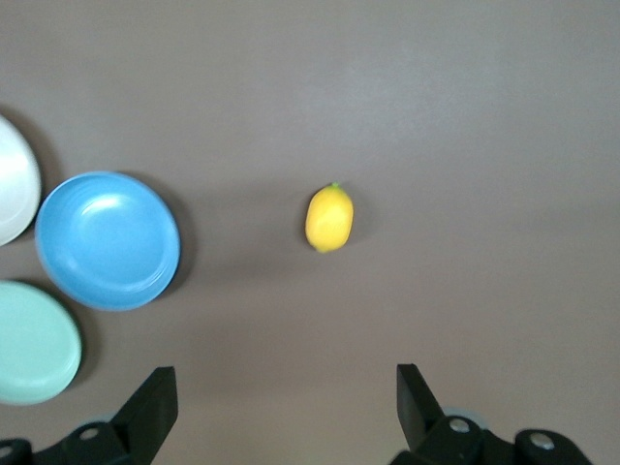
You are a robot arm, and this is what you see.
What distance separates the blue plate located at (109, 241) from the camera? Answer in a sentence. From where the picture was taken, the blue plate located at (109, 241) is about 21.5 inches away.
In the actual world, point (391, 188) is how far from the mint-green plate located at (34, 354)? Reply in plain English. Straight-line distance, point (391, 188) to the mint-green plate located at (34, 354): 24.0 inches.
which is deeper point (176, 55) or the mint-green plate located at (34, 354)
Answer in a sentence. Comparing how far point (176, 55) and the mint-green plate located at (34, 354) are from the camera, the farther is the mint-green plate located at (34, 354).
